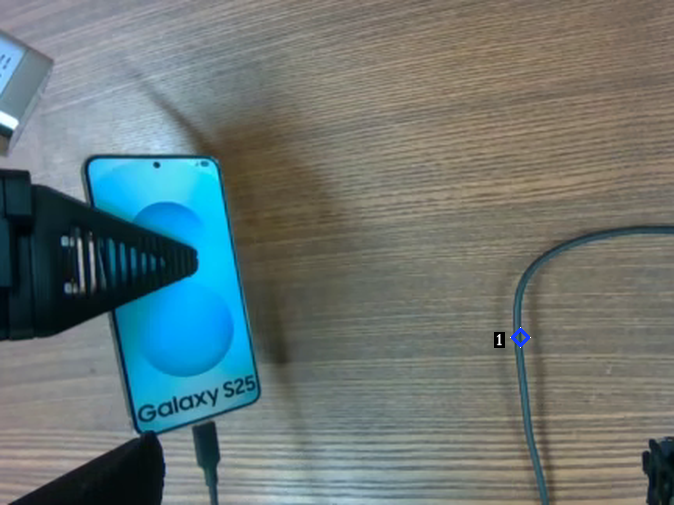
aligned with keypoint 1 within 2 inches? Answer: nope
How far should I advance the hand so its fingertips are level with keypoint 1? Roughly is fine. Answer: 7 inches ahead.
